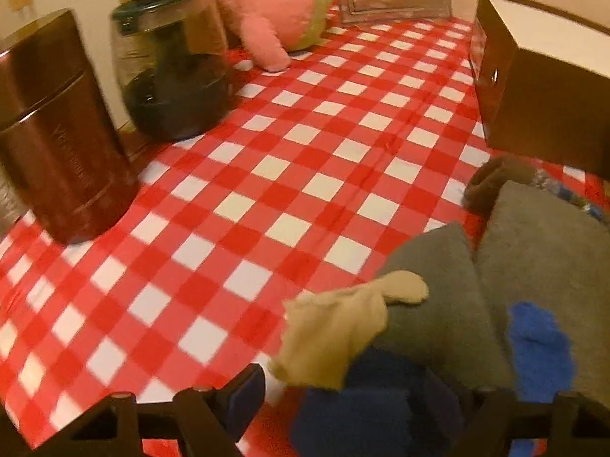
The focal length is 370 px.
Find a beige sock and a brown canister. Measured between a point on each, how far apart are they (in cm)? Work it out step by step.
Beige sock: at (340, 324), depth ≈ 19.8 cm
Brown canister: at (55, 129), depth ≈ 19.8 cm
Offset across the image ≈ 25.3 cm
Depth offset = 19.8 - 19.8 = 0.0 cm
Straight-line distance = √(offset across the image² + depth offset²) = √(25.3² + 0.0²) = 25.3 cm
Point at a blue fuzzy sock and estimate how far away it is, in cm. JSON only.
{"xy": [540, 343], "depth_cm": 16.3}
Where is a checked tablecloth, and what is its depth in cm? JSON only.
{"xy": [265, 174], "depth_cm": 32.2}
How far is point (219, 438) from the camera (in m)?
0.074
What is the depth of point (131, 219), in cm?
29.3
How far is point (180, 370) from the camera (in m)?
0.224
